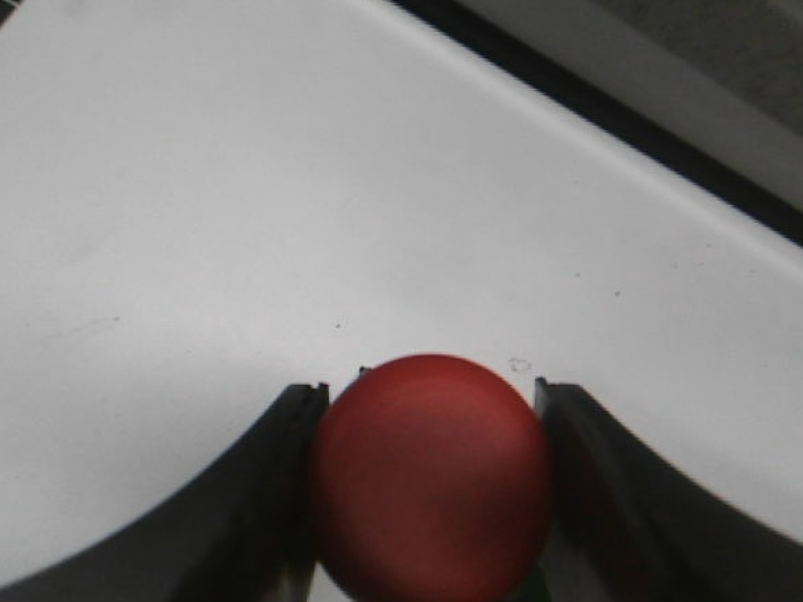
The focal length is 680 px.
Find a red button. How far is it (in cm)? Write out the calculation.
Pixel: (431, 504)
Edge pixels: (310, 489), (550, 489)
Apparent size = 550 - 310 = 240 px
Actual size ≈ 3.6 cm
Distance = focal length × actual size / apparent size = 680 × 3.6 / 240 = 10.2 cm
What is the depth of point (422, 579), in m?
0.094
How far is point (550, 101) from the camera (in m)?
0.302
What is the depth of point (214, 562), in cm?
6.8
